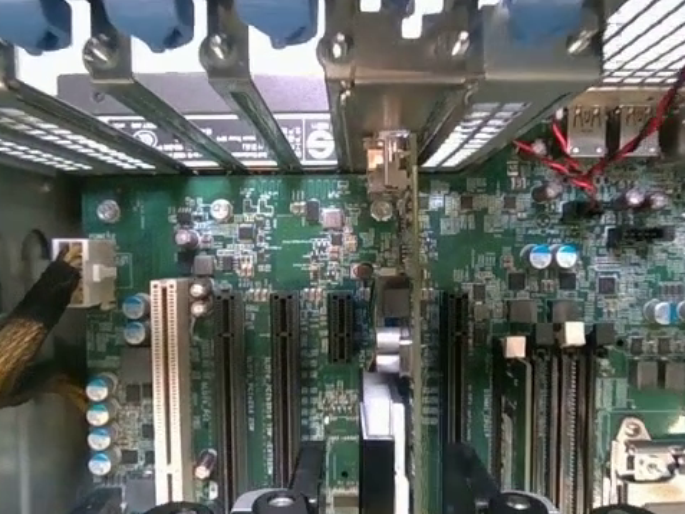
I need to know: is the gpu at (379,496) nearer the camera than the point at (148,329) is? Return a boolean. True
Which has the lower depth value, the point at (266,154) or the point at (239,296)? point at (266,154)
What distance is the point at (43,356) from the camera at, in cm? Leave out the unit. 18.4
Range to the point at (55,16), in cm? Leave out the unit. 9.0
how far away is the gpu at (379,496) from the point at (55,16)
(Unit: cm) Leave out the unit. 12.2
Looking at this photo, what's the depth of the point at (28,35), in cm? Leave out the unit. 9.0
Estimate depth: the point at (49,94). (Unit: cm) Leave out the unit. 10.9
